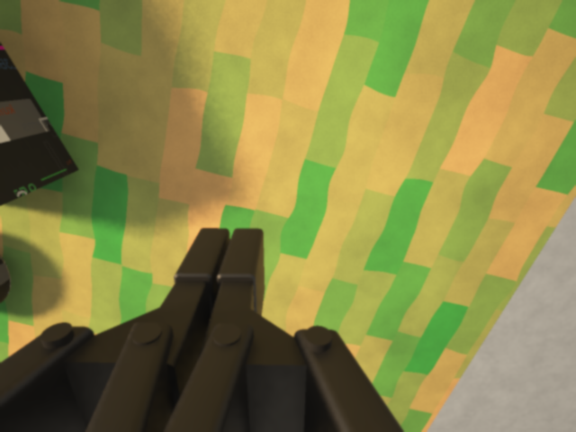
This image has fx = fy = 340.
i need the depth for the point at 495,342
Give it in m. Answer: 1.11 meters.
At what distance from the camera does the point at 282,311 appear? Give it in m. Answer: 0.31 meters.
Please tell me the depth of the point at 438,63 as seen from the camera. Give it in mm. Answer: 224 millimeters.
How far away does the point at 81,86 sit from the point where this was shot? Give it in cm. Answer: 23 centimeters.
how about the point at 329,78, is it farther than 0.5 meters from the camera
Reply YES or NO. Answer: NO.
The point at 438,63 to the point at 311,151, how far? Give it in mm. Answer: 101 millimeters.
